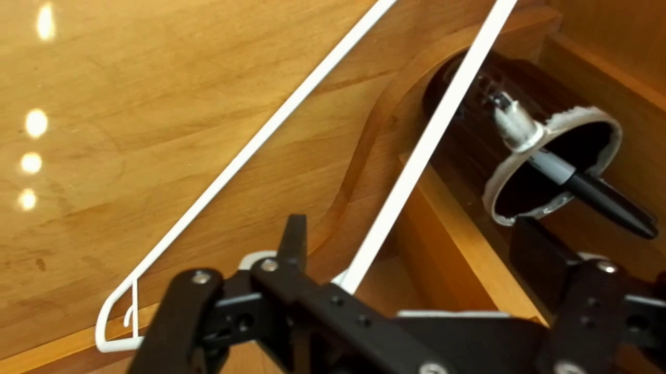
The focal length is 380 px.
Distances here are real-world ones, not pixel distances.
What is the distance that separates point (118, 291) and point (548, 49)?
0.362 metres

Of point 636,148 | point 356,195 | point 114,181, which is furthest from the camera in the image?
point 356,195

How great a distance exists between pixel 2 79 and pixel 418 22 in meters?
0.216

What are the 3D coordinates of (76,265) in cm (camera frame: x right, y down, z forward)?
(-18.6, 5.5, 27.4)

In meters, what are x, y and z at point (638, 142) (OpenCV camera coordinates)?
(0.165, -0.025, 0.209)

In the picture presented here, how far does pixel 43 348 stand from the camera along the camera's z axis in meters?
0.323

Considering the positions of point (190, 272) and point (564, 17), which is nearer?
point (190, 272)

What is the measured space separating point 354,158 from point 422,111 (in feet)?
0.202

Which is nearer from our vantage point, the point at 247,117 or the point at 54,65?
the point at 54,65

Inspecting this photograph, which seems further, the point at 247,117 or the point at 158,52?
the point at 247,117

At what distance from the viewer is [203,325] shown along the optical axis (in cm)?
9.1

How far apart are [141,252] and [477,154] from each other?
246mm

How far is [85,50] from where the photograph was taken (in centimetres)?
18.0

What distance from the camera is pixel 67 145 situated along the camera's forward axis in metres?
0.209

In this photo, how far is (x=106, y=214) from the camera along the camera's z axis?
25.2cm

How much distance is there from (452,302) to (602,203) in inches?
4.43

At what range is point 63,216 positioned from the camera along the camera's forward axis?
0.790 feet

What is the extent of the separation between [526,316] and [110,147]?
0.802ft

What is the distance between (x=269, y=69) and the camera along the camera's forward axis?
0.218m

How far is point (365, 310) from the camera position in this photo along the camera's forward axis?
89 mm

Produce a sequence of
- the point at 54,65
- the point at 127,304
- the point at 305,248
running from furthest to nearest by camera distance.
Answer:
the point at 127,304, the point at 54,65, the point at 305,248

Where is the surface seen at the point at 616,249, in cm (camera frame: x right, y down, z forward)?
(18.2, 4.0, 24.9)

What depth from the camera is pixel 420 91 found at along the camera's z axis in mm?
243
